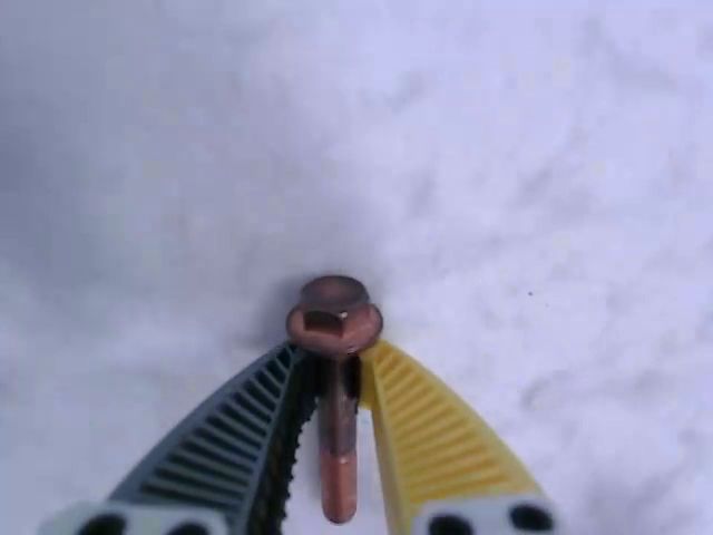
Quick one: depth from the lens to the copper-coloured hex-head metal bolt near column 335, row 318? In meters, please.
Roughly 0.100 meters from the viewpoint.

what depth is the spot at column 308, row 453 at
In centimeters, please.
The spot at column 308, row 453 sits about 12.9 centimeters away.

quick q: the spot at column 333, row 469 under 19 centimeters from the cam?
yes

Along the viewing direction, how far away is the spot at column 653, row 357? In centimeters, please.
The camera is 10.9 centimeters from the spot at column 653, row 357.

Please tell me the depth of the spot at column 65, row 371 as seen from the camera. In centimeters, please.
Roughly 11.8 centimeters from the viewpoint.

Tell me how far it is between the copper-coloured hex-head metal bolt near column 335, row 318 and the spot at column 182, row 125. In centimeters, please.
It comes to 4.6 centimeters.

